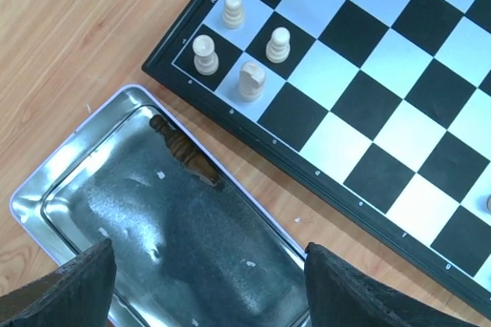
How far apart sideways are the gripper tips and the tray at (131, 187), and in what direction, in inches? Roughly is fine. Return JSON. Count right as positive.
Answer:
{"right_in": -2}
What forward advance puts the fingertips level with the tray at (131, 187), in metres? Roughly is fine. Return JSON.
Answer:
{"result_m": 0.12}
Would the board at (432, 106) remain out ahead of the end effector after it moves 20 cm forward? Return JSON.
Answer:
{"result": false}
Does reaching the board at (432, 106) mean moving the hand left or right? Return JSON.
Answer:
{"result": "right"}
